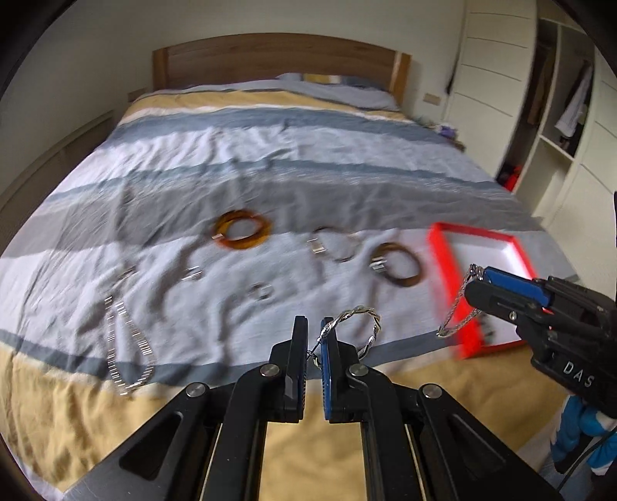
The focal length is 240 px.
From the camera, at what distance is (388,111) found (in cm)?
119.7

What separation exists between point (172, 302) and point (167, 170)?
0.377 meters

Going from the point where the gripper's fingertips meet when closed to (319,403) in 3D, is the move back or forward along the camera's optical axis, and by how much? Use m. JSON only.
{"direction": "forward", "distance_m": 0.051}

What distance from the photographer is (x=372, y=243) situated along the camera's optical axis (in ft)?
1.114

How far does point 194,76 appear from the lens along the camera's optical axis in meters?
1.085

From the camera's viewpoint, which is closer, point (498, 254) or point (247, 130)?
point (498, 254)

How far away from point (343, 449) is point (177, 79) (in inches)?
76.15

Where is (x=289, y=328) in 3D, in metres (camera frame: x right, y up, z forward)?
(-0.023, -0.067, 0.232)

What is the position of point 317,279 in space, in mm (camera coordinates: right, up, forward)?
(6, -20, 282)

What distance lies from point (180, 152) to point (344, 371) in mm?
672

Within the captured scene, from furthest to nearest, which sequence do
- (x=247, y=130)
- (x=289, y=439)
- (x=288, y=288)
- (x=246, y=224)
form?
1. (x=247, y=130)
2. (x=246, y=224)
3. (x=288, y=288)
4. (x=289, y=439)

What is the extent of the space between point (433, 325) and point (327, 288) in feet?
0.447

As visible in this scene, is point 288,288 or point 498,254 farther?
point 498,254

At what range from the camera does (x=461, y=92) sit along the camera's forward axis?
1.285m

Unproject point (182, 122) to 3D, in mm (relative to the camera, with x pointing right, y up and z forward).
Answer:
(-538, 576, 745)

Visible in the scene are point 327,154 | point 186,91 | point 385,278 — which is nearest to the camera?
point 385,278

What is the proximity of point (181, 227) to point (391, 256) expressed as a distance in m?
0.316

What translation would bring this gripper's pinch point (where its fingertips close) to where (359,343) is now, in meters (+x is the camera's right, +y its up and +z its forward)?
(0.047, -0.047, 0.096)

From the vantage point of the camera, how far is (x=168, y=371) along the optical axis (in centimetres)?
17.8

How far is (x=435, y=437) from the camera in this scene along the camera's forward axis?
0.046 metres

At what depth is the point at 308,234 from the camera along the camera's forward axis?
0.336 metres

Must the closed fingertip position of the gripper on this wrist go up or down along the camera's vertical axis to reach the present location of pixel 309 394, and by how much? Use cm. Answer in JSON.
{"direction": "down", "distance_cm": 8.2}

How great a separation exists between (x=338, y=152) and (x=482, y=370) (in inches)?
22.91

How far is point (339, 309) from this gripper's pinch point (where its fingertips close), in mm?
128

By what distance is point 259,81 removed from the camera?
105.6 cm

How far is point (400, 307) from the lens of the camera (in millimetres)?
266

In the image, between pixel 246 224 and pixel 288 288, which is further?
pixel 246 224
